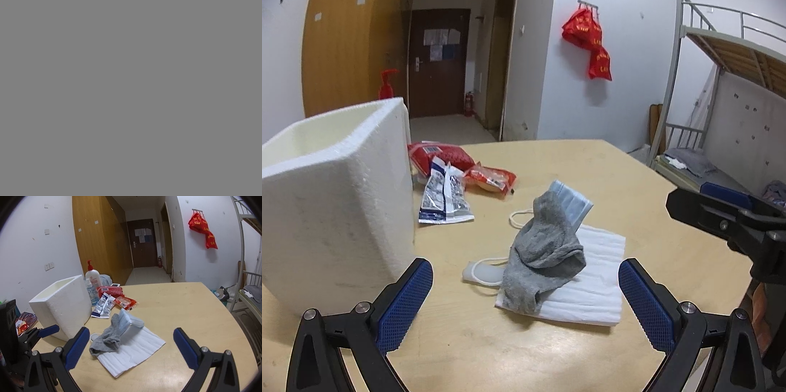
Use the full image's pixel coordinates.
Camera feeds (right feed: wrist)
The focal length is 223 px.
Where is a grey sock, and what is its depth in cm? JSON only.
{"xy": [545, 254], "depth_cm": 21.0}
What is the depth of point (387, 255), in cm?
12.4
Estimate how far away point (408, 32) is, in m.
2.60
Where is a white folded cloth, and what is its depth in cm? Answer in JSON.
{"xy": [592, 279], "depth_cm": 21.7}
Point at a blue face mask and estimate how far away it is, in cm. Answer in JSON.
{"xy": [570, 202], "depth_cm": 23.0}
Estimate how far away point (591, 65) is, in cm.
150.9
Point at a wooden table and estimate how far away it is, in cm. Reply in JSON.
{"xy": [524, 359], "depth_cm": 14.9}
